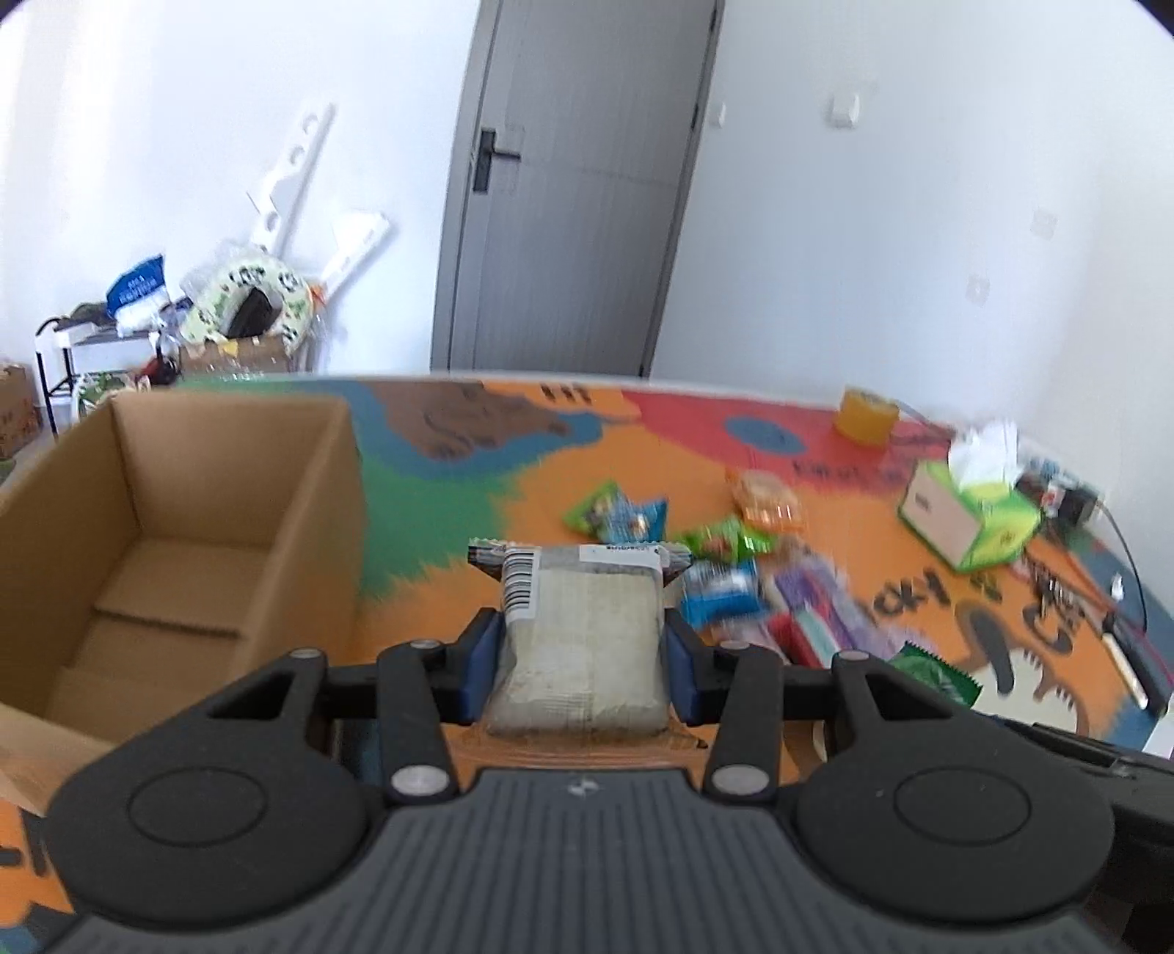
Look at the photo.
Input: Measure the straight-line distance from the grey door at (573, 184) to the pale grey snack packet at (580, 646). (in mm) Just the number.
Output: 1937
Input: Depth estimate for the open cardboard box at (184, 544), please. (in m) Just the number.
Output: 0.259
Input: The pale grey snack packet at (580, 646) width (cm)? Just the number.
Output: 3.6
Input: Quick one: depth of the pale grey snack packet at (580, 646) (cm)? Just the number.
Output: 12.0
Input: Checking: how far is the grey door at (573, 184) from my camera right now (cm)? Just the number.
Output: 170.8
